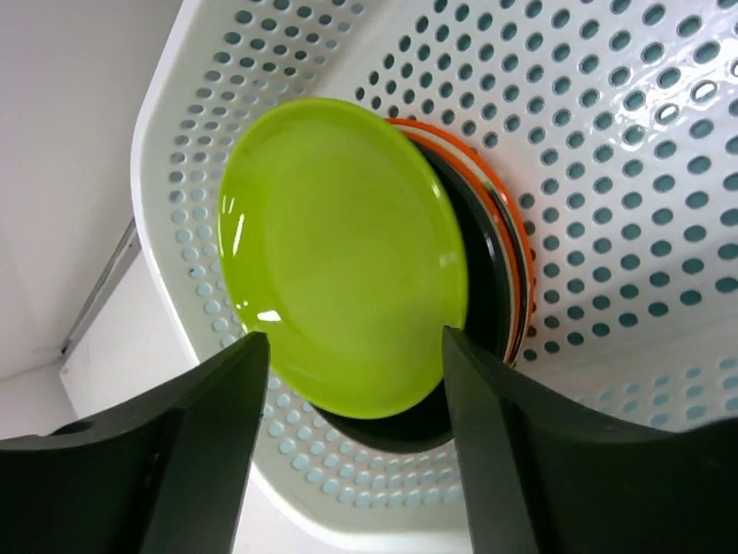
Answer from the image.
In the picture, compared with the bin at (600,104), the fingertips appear lower.
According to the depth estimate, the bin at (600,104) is 17 cm from the camera.
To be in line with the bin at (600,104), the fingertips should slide 9 cm to the right.
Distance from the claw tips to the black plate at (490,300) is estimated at 6 cm.
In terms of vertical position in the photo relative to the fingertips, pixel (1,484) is further down.
